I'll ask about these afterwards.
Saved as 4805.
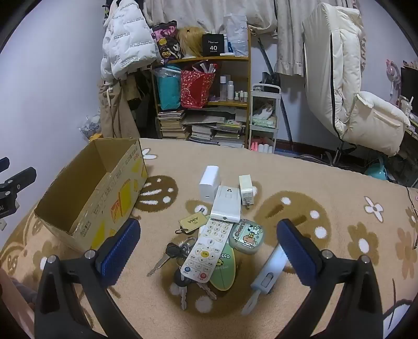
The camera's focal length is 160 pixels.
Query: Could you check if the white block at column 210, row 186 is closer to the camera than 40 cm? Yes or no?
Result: yes
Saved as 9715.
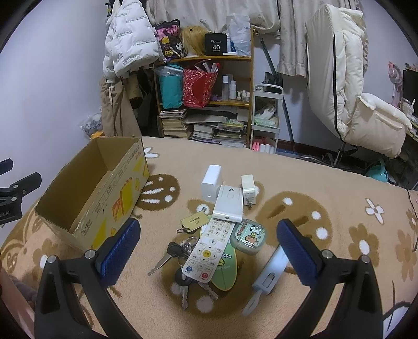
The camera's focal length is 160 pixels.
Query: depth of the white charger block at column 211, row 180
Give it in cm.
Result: 30.8 cm
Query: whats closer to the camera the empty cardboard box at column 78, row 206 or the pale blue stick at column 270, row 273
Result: the pale blue stick
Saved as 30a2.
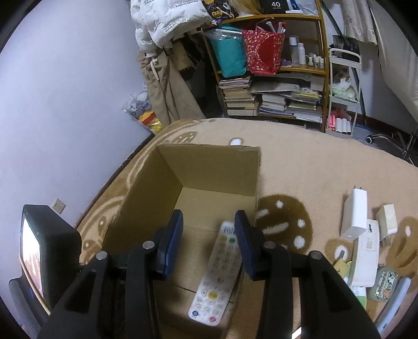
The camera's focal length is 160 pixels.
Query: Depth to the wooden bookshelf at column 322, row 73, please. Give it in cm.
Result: 56.4 cm
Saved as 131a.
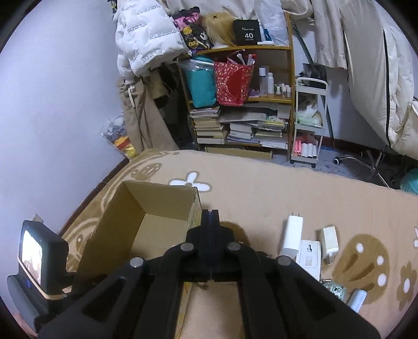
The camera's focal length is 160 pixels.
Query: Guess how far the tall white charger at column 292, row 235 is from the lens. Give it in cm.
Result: 21.3 cm
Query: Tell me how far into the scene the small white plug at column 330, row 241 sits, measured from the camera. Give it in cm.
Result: 18.8 cm
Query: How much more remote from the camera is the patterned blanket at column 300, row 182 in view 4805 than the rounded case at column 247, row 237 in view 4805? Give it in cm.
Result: 12.5 cm
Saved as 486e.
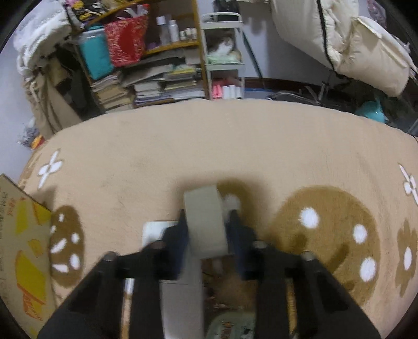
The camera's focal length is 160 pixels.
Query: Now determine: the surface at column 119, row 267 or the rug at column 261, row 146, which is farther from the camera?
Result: the rug at column 261, row 146
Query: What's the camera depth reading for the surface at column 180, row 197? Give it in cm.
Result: 15.5 cm
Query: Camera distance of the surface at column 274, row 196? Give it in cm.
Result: 14.4 cm
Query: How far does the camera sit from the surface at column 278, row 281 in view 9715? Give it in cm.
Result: 18.6 cm
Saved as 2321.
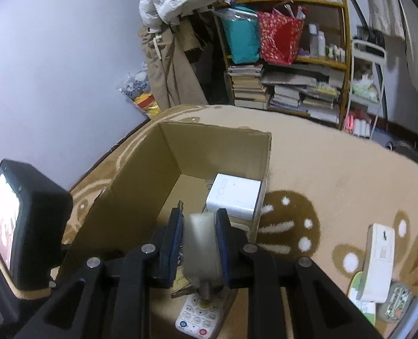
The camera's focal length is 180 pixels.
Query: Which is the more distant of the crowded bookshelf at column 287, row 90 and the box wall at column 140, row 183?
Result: the crowded bookshelf
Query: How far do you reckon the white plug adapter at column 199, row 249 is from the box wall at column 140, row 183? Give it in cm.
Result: 14.1 cm
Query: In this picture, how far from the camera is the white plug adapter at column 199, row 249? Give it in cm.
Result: 9.5 cm
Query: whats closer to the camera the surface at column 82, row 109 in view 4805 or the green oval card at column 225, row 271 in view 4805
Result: the green oval card at column 225, row 271 in view 4805
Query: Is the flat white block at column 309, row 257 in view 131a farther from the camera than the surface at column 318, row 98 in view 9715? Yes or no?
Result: no
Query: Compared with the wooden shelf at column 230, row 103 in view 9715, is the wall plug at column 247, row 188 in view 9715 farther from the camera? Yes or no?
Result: no
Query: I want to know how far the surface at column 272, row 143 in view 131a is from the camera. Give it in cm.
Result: 100.1 cm
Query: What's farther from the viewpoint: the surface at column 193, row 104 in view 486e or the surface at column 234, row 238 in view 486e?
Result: the surface at column 193, row 104 in view 486e
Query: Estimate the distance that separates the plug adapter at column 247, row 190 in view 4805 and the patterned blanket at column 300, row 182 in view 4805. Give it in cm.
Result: 17.3 cm
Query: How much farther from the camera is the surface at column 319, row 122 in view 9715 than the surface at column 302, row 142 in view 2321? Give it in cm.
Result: 76.2 cm
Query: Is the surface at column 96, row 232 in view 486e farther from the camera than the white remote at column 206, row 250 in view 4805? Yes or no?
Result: no
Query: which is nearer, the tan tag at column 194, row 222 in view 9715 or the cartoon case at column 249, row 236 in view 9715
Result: the cartoon case
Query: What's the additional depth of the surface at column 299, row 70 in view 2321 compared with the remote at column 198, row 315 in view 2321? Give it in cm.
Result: 65.0 cm
